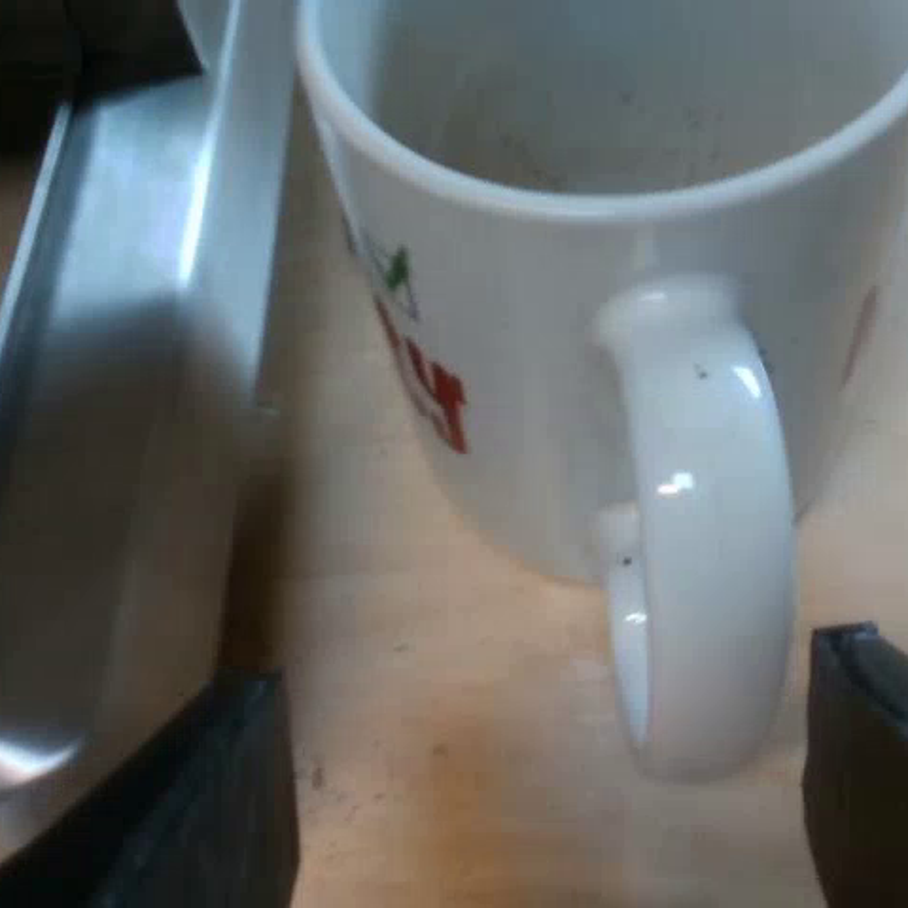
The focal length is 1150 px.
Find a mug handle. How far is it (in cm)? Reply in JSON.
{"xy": [698, 557], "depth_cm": 12.3}
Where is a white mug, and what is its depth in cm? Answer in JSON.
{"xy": [623, 207], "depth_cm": 12.5}
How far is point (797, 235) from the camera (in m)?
0.135
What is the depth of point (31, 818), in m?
0.146
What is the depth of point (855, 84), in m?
0.166
